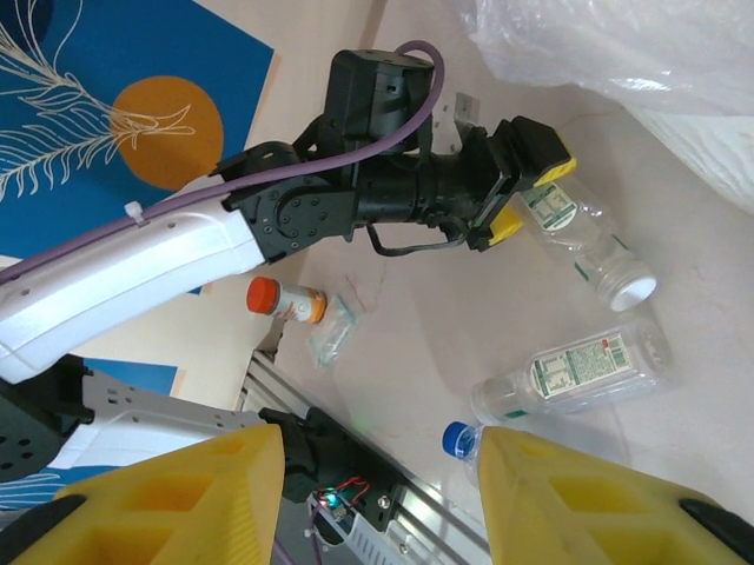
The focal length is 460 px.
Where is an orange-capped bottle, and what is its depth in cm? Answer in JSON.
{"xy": [283, 300], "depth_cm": 64.8}
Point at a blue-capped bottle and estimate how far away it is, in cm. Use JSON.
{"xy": [457, 438], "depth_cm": 42.9}
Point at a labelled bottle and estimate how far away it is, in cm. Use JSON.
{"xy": [583, 371], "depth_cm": 34.2}
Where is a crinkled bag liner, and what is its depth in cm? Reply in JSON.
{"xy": [636, 71], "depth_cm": 14.7}
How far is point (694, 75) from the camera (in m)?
0.139
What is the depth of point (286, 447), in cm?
49.4
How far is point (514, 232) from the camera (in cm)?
48.2
